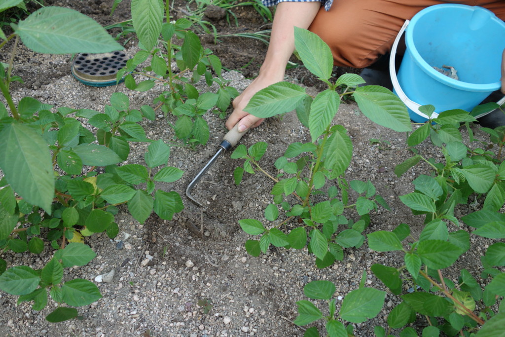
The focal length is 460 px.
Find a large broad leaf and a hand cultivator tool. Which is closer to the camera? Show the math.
Large broad leaf: at (64, 33), depth ~ 58.1 cm
Hand cultivator tool: at (223, 148), depth ~ 98.3 cm
Compare the depths: 58.1 < 98.3
Answer: large broad leaf
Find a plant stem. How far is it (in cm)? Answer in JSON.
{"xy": [452, 297], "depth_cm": 71.7}
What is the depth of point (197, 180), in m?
0.965
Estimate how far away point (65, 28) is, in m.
0.583
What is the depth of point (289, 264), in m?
0.890
